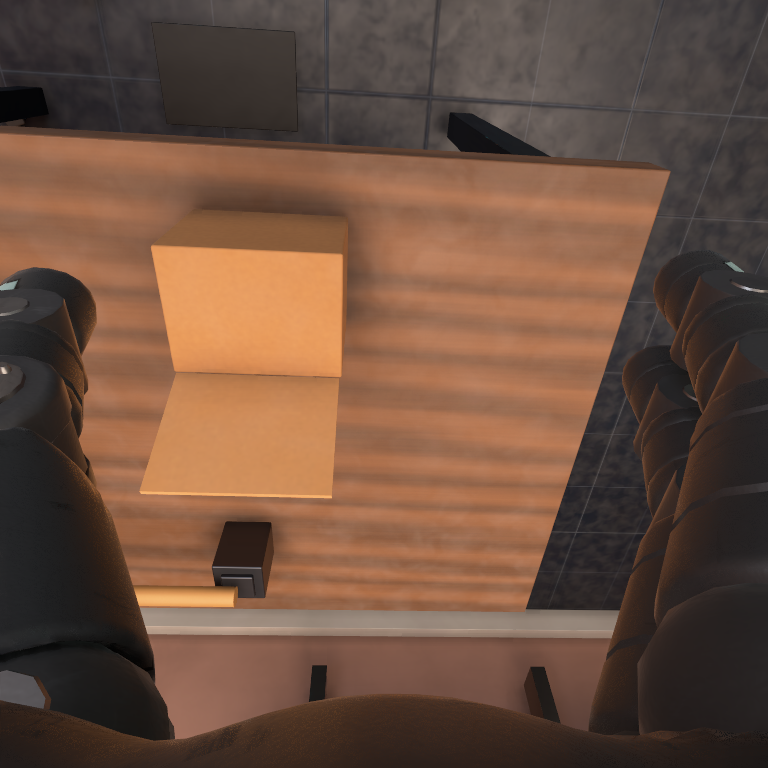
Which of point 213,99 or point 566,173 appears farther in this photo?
point 213,99

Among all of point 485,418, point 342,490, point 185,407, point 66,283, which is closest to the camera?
point 66,283

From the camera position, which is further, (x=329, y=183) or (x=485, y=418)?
(x=485, y=418)

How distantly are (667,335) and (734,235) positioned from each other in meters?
0.287

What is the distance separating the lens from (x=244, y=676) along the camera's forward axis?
1832 mm

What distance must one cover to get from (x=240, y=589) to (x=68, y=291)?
1.710ft

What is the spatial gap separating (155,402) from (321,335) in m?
0.247

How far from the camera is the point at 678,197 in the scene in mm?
1216

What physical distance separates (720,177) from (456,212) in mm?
1096

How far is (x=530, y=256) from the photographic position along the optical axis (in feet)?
1.506

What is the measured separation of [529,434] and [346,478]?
0.213m

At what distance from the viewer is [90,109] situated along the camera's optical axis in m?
1.089

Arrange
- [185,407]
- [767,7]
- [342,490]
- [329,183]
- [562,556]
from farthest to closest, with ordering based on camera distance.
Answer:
1. [562,556]
2. [767,7]
3. [342,490]
4. [329,183]
5. [185,407]

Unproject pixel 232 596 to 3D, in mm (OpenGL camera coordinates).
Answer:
(-166, -232, -562)

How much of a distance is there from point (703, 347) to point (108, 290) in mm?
485

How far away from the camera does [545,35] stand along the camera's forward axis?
103.8 centimetres

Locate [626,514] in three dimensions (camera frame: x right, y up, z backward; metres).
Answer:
(0.843, -0.454, -1.788)

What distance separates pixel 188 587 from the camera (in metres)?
0.568

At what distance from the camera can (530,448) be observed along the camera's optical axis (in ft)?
1.898

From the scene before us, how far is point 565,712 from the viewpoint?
178.9 cm

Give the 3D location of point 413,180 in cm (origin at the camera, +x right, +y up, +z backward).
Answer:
(2.4, 16.7, -42.2)

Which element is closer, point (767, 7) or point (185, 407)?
point (185, 407)

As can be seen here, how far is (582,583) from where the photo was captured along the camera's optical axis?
6.519 feet
